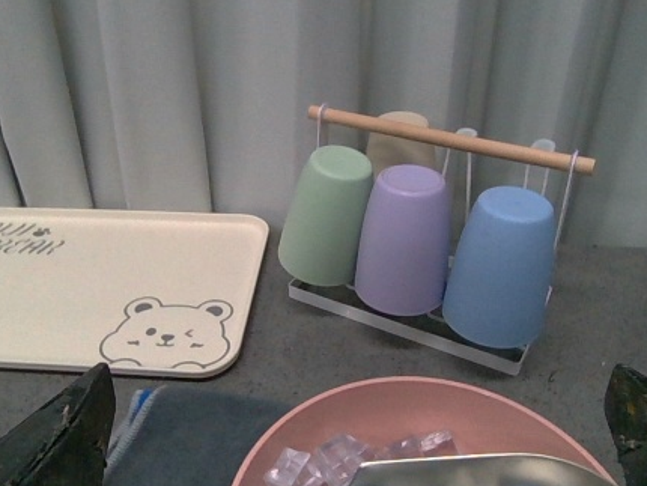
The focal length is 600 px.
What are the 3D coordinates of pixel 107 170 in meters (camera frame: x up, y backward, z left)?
(0.086, -0.701, 0.257)

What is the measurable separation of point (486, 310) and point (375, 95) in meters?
0.306

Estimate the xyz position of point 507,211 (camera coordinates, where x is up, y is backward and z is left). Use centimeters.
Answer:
(2.2, -42.3, -12.8)

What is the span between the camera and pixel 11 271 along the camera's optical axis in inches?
24.65

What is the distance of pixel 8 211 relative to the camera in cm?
72.2

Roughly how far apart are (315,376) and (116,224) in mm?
347

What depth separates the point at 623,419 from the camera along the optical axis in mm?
98

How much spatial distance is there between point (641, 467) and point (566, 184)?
43.8cm

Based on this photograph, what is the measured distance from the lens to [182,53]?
60.6 centimetres

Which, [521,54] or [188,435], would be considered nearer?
[188,435]

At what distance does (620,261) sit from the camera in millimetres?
672

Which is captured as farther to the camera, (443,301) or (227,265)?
(227,265)

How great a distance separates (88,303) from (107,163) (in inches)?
7.54

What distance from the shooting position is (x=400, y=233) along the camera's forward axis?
0.456 meters

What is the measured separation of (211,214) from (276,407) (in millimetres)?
328

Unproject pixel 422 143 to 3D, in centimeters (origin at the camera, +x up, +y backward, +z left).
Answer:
(8.8, -53.8, -8.7)

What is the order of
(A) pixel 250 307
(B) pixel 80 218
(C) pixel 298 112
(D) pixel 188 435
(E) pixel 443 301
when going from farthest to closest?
(B) pixel 80 218
(C) pixel 298 112
(A) pixel 250 307
(E) pixel 443 301
(D) pixel 188 435

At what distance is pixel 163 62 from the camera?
60.3 centimetres

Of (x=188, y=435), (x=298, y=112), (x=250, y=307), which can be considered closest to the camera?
(x=188, y=435)

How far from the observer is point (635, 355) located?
534 millimetres

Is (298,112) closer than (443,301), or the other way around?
(443,301)

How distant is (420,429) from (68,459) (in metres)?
0.312

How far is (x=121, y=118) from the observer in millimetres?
635
